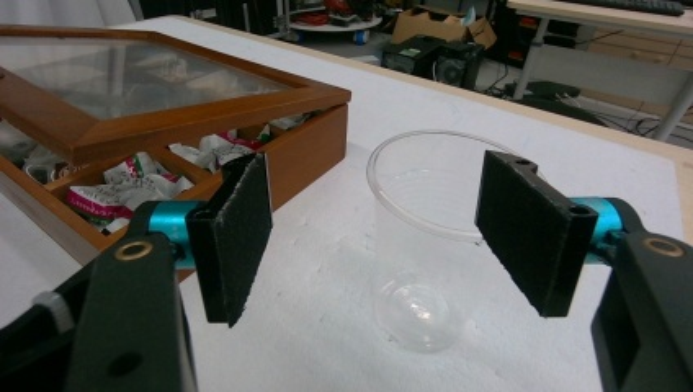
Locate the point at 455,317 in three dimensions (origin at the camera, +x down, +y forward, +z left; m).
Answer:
(0.053, 0.155, -0.048)

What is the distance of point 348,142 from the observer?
33.5cm

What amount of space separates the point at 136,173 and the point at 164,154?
0.020 metres

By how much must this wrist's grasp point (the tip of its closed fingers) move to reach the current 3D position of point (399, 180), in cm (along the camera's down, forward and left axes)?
(-1.4, 5.8, -1.7)

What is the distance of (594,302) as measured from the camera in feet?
0.670

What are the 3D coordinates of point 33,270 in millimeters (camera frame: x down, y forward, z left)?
(44, 207, 184)

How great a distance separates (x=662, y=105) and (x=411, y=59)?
103.0 centimetres

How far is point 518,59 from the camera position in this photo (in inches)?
99.01

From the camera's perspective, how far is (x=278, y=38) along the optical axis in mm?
2642

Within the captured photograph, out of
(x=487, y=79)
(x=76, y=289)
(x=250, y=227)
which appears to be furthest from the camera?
(x=487, y=79)

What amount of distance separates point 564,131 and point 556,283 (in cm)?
35.8

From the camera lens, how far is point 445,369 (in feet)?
0.561

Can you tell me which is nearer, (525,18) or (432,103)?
(432,103)

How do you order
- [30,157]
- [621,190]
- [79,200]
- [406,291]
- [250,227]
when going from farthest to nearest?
[621,190] → [30,157] → [79,200] → [406,291] → [250,227]

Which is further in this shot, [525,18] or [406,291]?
[525,18]

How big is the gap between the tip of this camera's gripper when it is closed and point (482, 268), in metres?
0.048

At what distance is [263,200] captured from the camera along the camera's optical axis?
4.09 inches

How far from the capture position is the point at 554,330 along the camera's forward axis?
0.622ft

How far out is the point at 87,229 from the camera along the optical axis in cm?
16.4

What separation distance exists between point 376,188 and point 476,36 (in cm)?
260.4

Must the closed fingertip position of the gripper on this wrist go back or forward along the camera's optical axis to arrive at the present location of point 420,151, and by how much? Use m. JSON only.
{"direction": "forward", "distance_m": 0.059}

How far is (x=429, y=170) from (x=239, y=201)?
0.367 feet

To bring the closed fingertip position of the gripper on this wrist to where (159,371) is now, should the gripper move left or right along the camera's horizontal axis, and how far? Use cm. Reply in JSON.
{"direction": "left", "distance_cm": 3.3}

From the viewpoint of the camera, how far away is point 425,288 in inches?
5.55

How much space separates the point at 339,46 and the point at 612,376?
2.939 m

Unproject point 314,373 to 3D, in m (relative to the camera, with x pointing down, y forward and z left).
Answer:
(0.084, 0.168, 0.015)

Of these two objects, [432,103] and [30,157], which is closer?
[30,157]
